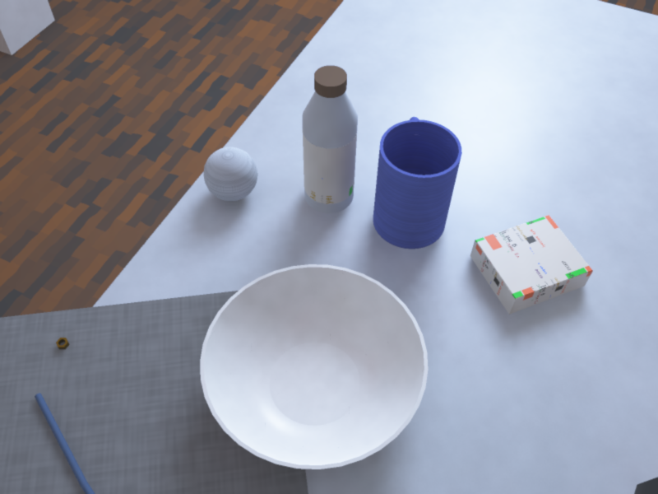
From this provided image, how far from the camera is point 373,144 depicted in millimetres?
782

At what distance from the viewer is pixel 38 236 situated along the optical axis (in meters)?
1.88

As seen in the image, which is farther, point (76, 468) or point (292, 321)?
point (292, 321)

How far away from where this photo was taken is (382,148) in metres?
0.63

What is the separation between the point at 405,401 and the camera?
1.809ft

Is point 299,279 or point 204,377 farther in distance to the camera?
point 299,279

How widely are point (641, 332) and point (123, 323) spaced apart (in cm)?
48.6

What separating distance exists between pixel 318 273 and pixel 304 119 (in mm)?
148

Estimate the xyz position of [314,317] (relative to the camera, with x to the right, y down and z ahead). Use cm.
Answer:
(-1.3, 6.5, 62.4)

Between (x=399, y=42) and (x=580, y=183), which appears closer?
(x=580, y=183)

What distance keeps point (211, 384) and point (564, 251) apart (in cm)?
35.8

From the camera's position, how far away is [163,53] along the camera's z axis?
2381 mm

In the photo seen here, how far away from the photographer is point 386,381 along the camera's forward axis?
22.98 inches

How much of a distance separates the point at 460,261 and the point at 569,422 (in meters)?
0.19

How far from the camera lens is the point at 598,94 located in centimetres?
84.0

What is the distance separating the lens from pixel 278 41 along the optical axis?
2431 millimetres

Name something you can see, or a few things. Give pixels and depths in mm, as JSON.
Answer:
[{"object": "mug", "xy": [412, 197], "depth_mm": 628}, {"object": "bottle", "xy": [329, 142], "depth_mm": 637}]

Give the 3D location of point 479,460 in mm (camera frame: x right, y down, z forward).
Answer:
(124, 177, 558)
